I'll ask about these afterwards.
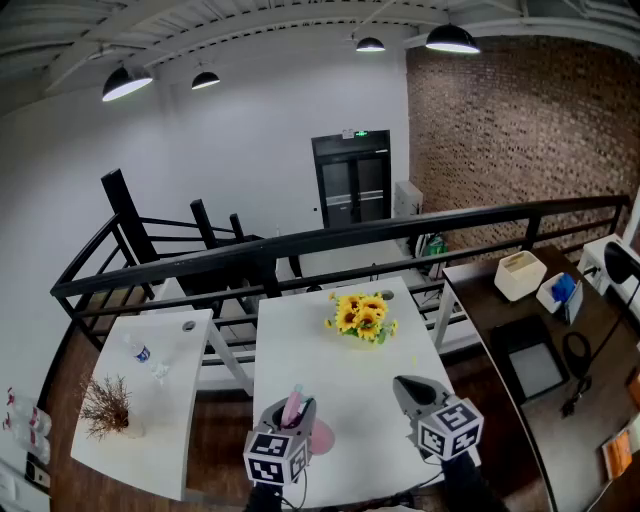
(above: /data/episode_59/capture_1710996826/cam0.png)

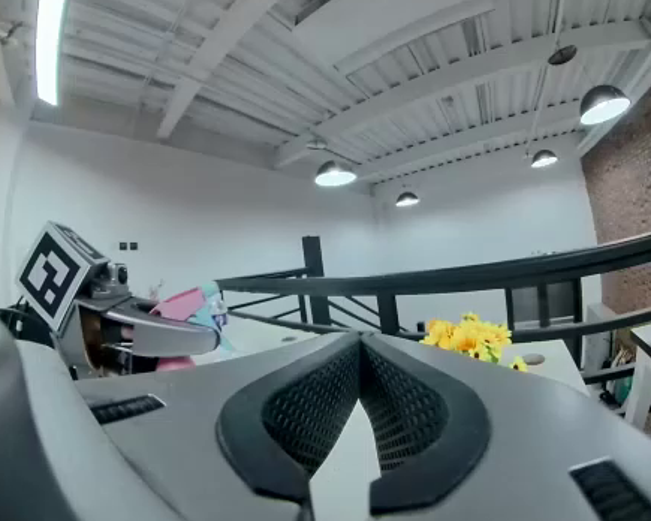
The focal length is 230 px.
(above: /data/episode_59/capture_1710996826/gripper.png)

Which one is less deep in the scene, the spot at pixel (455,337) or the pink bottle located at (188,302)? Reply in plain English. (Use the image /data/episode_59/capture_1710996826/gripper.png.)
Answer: For the spot at pixel (455,337) versus the pink bottle located at (188,302), closer to the camera is the pink bottle located at (188,302).
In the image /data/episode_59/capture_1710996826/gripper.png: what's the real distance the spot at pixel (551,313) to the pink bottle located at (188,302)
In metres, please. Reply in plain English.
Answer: The spot at pixel (551,313) and the pink bottle located at (188,302) sit about 7.13 meters from each other.
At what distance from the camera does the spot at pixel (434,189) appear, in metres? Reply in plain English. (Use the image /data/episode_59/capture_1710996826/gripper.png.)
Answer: From where the picture was taken, the spot at pixel (434,189) is about 5.01 meters away.
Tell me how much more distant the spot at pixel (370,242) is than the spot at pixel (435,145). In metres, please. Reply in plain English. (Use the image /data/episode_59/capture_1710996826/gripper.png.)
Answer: Relative to the spot at pixel (435,145), the spot at pixel (370,242) is further back by 1.85 meters.
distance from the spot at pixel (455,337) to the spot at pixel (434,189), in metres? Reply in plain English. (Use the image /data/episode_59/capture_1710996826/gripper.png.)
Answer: The actual distance between the spot at pixel (455,337) and the spot at pixel (434,189) is close to 5.58 meters.
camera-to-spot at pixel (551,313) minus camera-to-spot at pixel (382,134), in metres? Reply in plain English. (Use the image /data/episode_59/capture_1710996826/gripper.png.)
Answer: The depth of the spot at pixel (551,313) minus the depth of the spot at pixel (382,134) comes out to 0.62 meters.
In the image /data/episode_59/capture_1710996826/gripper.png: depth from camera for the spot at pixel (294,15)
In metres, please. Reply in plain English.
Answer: The distance from the camera to the spot at pixel (294,15) comes out to 1.37 meters.
